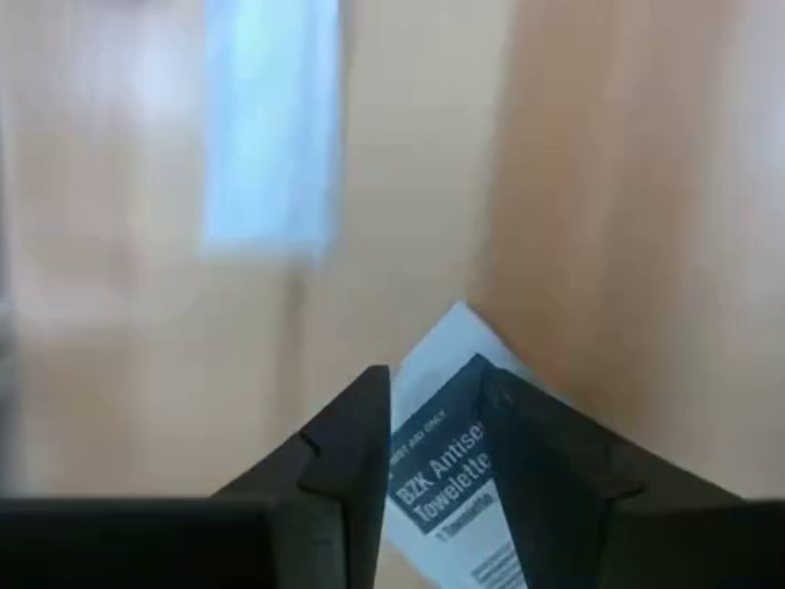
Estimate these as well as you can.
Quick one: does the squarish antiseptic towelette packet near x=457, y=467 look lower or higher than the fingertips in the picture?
The squarish antiseptic towelette packet near x=457, y=467 is lower in the picture.
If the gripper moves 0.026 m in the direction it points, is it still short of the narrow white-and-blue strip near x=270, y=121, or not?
Nope.
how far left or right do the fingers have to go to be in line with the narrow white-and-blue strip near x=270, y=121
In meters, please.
Around 0.034 m to the left.
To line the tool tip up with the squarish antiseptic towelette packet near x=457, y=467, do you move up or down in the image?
Move down in the image.
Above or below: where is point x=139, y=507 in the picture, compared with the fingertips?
Point x=139, y=507 appears below the fingertips in the picture.
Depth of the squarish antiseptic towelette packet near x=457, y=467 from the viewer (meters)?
Roughly 0.103 m from the viewpoint.
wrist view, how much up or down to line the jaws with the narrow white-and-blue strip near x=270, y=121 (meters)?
Looks like 0.052 m up.
